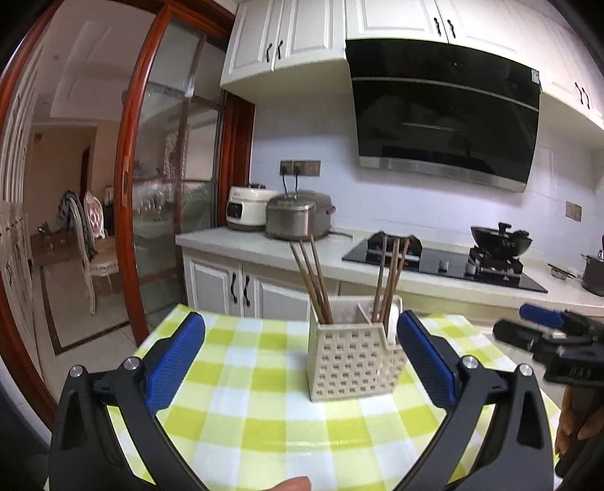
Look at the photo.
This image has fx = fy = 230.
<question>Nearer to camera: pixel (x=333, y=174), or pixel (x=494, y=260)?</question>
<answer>pixel (x=494, y=260)</answer>
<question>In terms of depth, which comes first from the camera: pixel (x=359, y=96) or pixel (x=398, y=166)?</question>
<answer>pixel (x=359, y=96)</answer>
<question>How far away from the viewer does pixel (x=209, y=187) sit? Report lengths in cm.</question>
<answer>138.1 cm</answer>
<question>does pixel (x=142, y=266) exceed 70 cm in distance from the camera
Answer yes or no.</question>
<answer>yes</answer>
